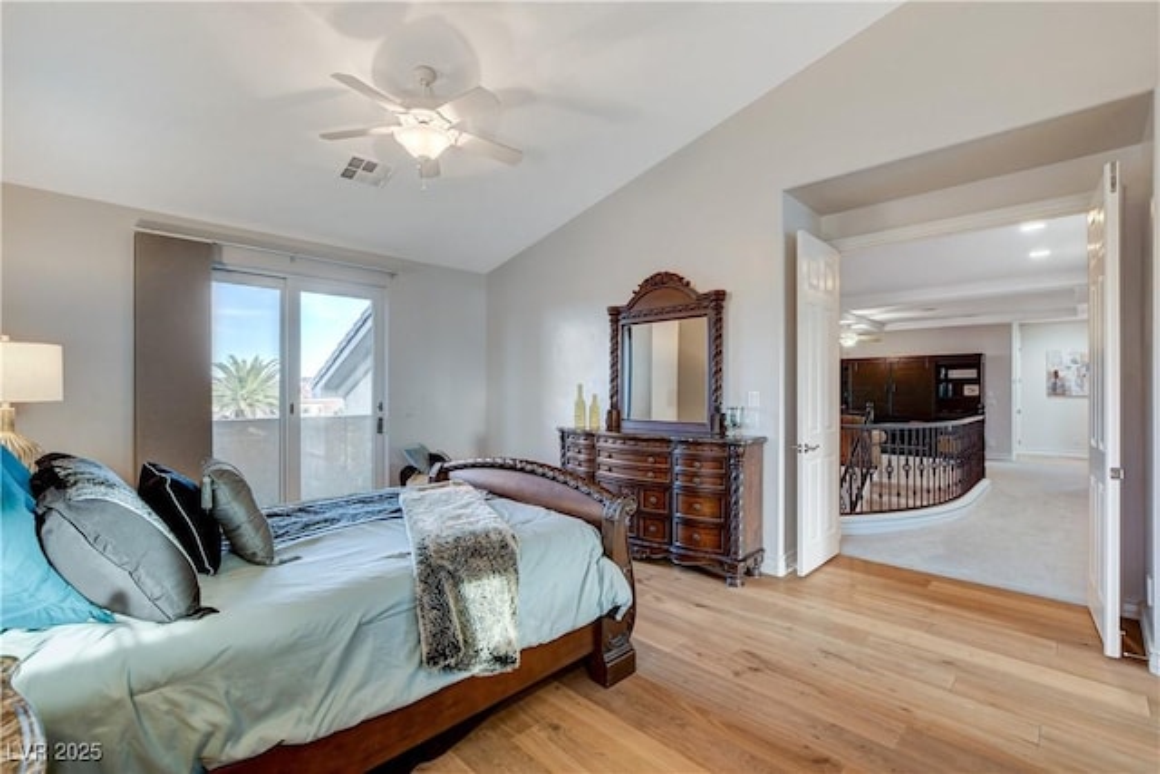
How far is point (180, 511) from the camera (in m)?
1.83
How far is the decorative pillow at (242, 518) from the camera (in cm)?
191.3
